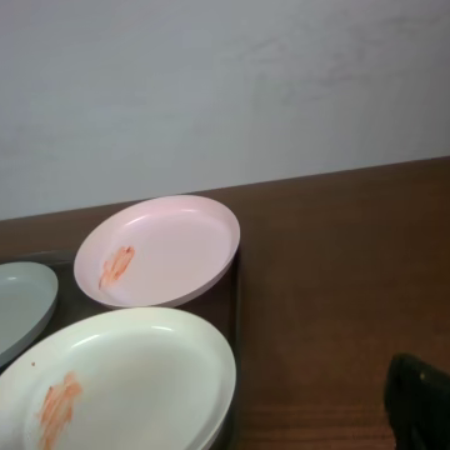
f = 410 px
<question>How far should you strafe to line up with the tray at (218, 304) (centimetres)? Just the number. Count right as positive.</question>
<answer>+2.7</answer>
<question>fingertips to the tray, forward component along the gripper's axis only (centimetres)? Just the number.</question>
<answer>25.0</answer>
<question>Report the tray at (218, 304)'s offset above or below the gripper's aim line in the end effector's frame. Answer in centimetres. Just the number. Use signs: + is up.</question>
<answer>-16.1</answer>
